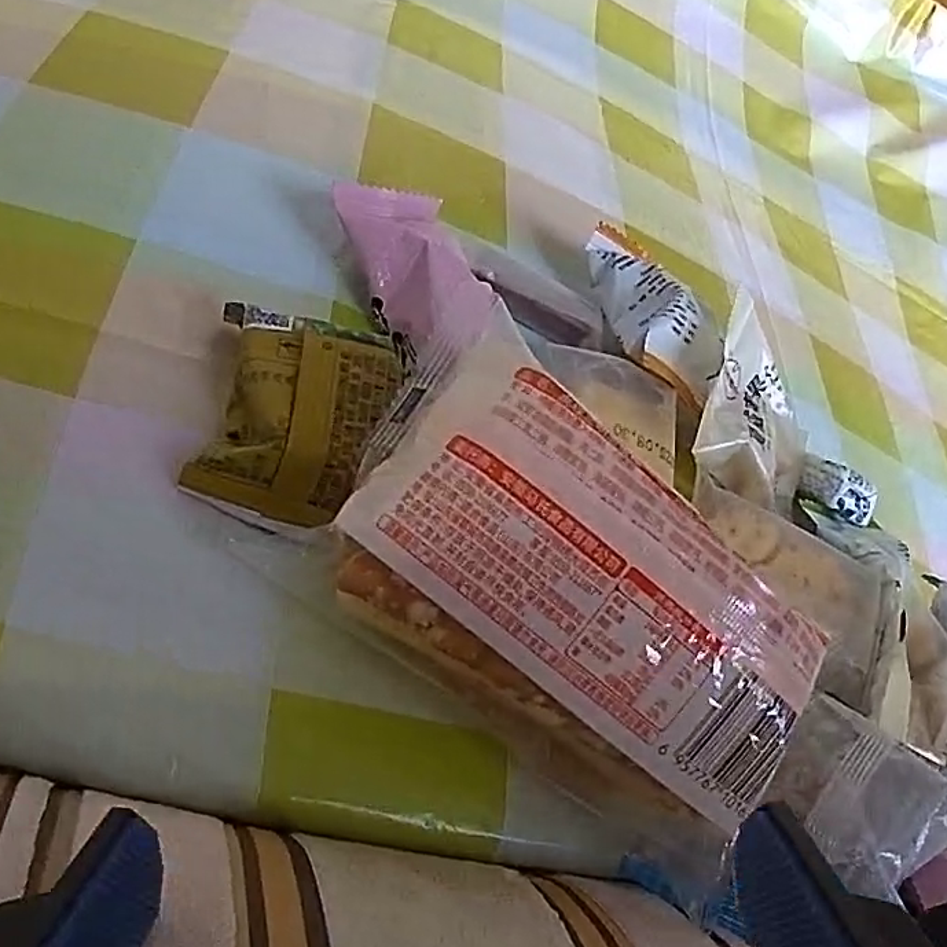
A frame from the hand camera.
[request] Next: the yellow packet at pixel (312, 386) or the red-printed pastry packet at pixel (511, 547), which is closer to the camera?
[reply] The red-printed pastry packet
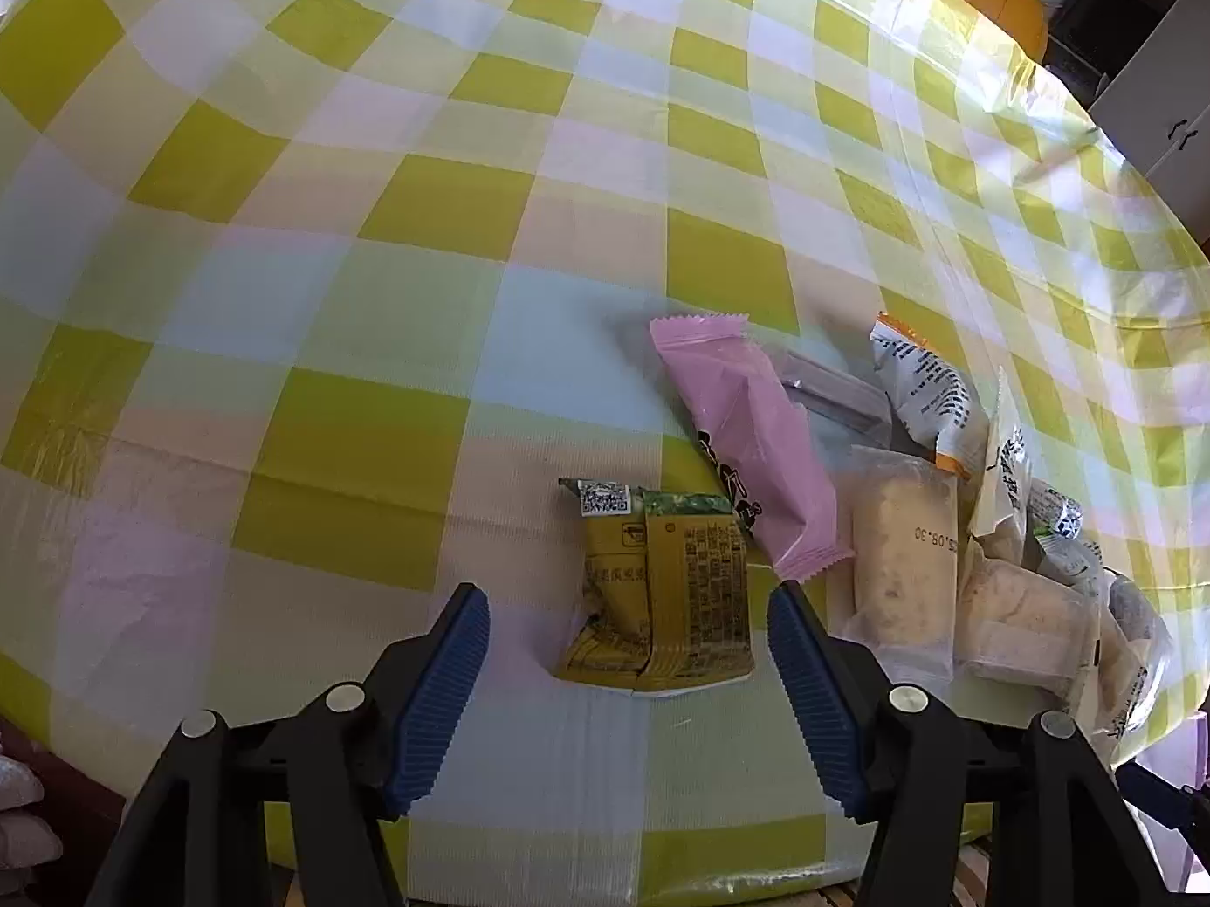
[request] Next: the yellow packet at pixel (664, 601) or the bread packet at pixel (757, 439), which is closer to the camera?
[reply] The yellow packet
